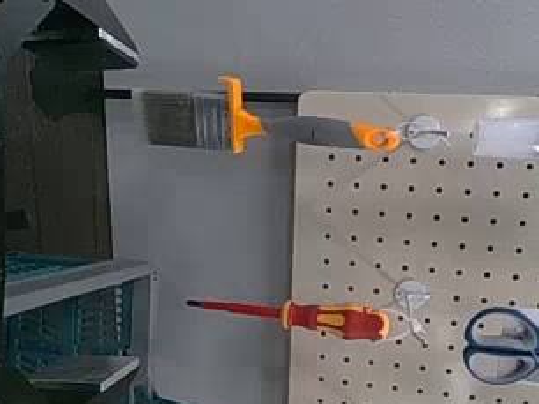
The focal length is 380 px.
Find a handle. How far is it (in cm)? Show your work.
Position in the image: (351, 321)
Edges: (282, 318), (387, 323)
Size in pixels = sqrt((387 - 282)^2 + (323 - 318)^2) = 105 px
True size ≈ 9.8 cm
Depth = focal length * true size / size in pixels = 380 * 9.8 / 105 = 35.5 cm
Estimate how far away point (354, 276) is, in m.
0.427
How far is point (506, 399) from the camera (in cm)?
42.3
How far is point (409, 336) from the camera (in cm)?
42.7
